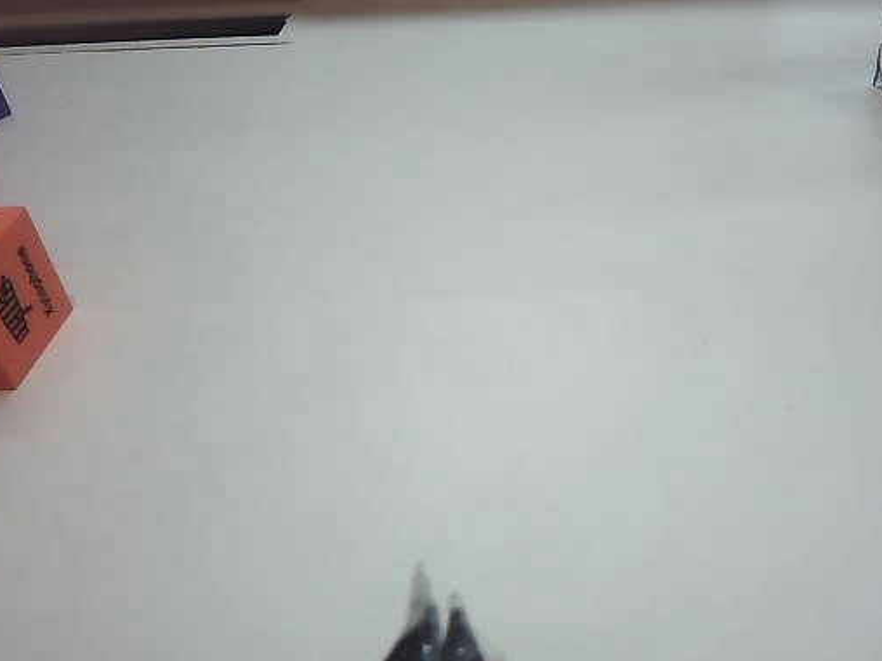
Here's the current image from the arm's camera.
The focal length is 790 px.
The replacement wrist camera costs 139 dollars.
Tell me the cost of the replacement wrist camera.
The replacement wrist camera costs 139 dollars.
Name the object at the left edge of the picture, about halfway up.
An orange block with dark printing
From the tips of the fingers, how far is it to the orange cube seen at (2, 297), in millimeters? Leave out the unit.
273
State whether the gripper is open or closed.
The gripper looks closed or nearly closed.
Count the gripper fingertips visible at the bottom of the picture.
Two fingertips
